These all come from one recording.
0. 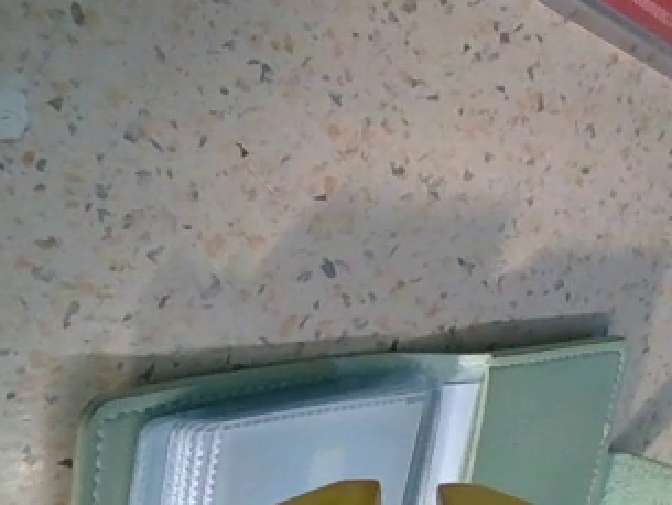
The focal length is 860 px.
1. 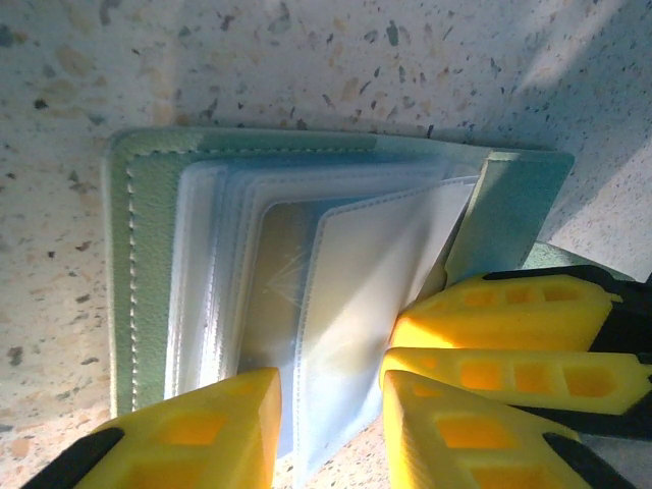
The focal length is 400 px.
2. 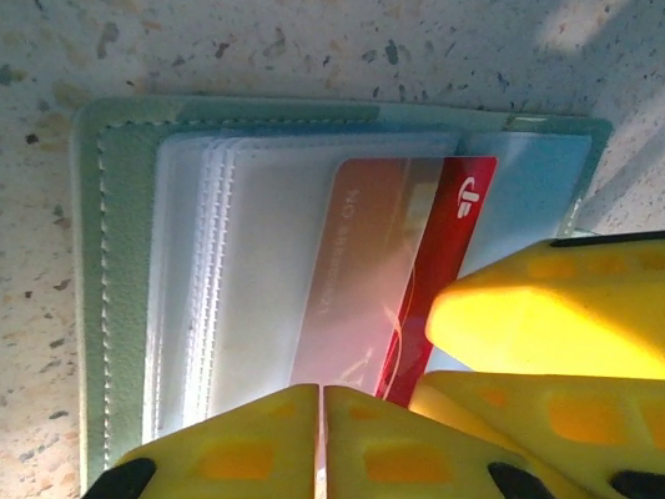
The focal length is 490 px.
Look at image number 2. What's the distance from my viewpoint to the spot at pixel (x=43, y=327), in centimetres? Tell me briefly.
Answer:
It's roughly 7.8cm from the lens.
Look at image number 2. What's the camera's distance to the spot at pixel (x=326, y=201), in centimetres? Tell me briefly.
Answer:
The depth is 9.2cm.
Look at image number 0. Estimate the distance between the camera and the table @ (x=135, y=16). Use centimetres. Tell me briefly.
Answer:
I'd estimate 14.7cm.
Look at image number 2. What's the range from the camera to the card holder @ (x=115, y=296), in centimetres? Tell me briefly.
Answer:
8.2cm or so.
